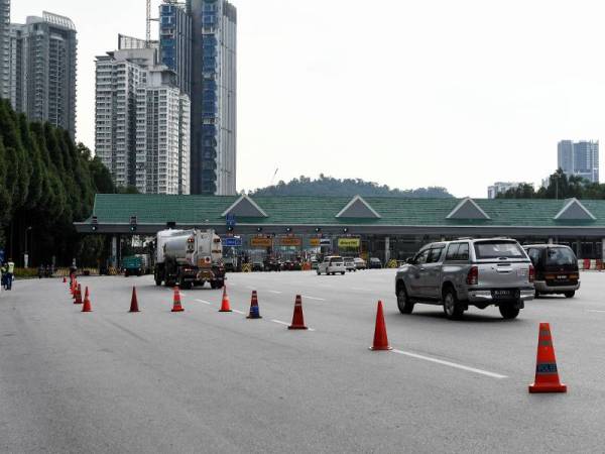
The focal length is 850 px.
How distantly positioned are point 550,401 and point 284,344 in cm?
689

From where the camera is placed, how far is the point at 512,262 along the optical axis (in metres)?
19.8

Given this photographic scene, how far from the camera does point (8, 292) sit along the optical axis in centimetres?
4419

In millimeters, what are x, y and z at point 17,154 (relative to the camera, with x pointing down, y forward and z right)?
(-6163, 72562, -24351)

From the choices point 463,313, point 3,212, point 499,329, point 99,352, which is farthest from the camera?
point 3,212

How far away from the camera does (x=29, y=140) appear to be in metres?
79.9

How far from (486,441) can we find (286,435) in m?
1.67

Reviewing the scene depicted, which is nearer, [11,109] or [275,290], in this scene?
[275,290]

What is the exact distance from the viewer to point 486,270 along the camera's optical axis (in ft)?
64.1

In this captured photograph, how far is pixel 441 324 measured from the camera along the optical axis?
1898 centimetres

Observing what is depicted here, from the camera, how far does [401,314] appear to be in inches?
887

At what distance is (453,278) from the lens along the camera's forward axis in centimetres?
2006

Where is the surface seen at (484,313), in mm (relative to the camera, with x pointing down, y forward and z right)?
(2298, 22625, 4851)

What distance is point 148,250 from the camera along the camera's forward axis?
181 ft

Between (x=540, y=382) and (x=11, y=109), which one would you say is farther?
(x=11, y=109)

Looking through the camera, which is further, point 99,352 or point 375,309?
point 375,309

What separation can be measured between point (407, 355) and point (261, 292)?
82.0 ft

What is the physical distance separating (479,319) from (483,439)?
45.0 ft

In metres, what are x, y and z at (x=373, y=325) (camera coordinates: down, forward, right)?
(2.21, 19.08, 1.60)

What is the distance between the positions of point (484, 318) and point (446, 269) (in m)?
1.57

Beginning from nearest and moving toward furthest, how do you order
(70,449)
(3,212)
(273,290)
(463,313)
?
(70,449) → (463,313) → (273,290) → (3,212)

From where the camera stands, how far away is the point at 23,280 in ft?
227

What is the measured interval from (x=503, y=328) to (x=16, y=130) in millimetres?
65139
